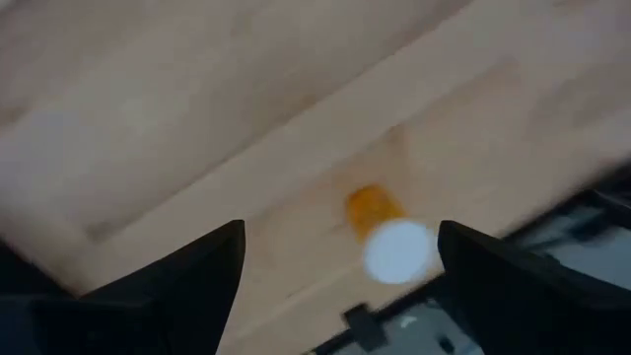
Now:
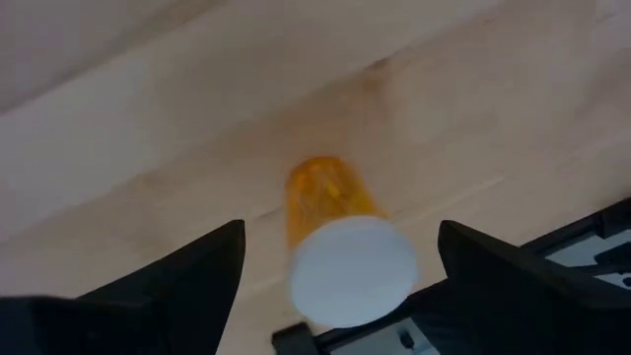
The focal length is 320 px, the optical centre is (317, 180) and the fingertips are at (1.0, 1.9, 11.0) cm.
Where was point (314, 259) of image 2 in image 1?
[376, 245]
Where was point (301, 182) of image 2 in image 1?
[355, 204]
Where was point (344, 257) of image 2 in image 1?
[391, 243]
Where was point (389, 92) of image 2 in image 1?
[406, 144]
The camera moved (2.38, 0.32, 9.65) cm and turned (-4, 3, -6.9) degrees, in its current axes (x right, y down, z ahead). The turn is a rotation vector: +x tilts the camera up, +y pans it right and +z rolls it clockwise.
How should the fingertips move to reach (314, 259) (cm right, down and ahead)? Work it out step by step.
In image 1: (376, 245)
Lens distortion: small
Without the rotation = (376, 245) rotated by (4, -3, 6.9) degrees = (352, 227)
Shift in x = 352 - 314 = 38 px
Pixels from centre = 352 - 317 = 35 px
Depth = (focal length × move right - pixels from centre × move ahead) / shift = (320 × 2.38 - 35 × 9.65) / 38 = (761.6 - 337.75) / 38 = 423.85 / 38 = 11.2 cm
Right of the camera = (x - centre x) × depth / focal length = (314 - 317) × 11.2 / 320 = -0.1 cm
Down from the camera = (y - centre y) × depth / focal length = (259 - 180) × 11.2 / 320 = 2.8 cm
Offset = (right, down, depth) - fingertips = (-0.1, 2.8, 11.2) - (1.0, 1.9, 11.0) = (-1.1, 0.9, 0.2) cm
Between the fingers? yes
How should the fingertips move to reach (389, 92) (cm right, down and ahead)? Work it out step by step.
In image 1: (406, 144)
Lens distortion: small
Without the rotation = (406, 144) rotated by (4, -3, 6.9) degrees = (394, 132)
Shift in y = 132 - 92 = 40 px
Pixels from centre = 132 - 180 = -48 px
Depth = (focal length × move down - pixels from centre × move ahead) / shift = (320 × 0.32 - (-48) × 9.65) / 40 = (102.4 - (-463.2)) / 40 = 565.6 / 40 = 14.1 cm
Right of the camera = (x - centre x) × depth / focal length = (389 - 317) × 14.1 / 320 = 3.2 cm
Down from the camera = (y - centre y) × depth / focal length = (92 - 180) × 14.1 / 320 = -3.9 cm
Offset = (right, down, depth) - fingertips = (3.2, -3.9, 14.1) - (1.0, 1.9, 11.0) = (2.2, -5.8, 3.1) cm
Between the fingers? no
